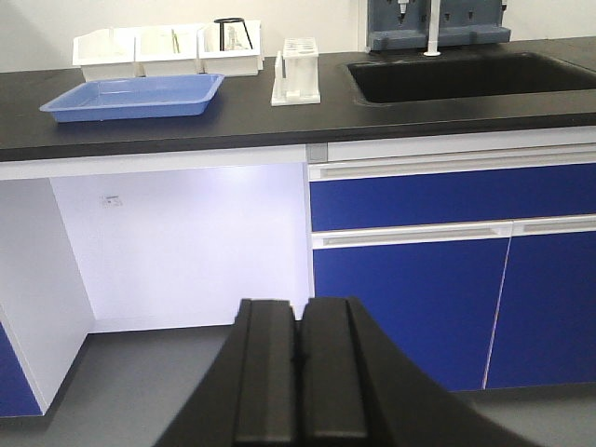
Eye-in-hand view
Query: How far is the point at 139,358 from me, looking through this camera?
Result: 136.0cm
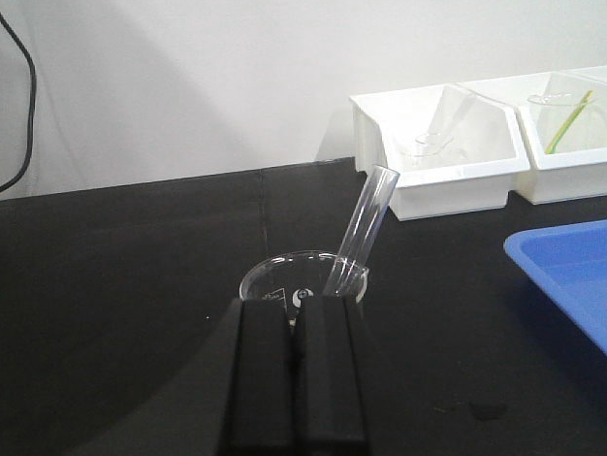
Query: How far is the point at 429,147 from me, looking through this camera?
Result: 71.4cm
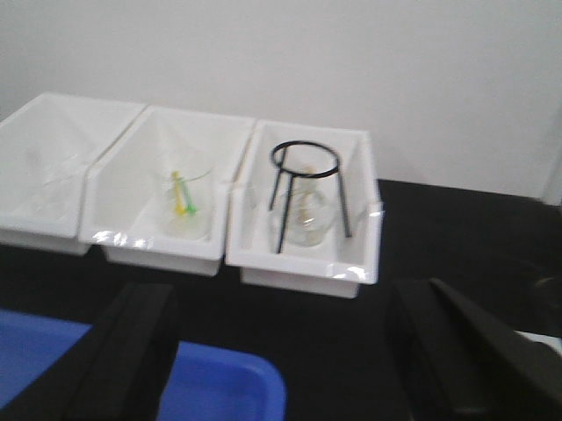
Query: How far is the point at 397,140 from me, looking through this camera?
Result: 67.1cm
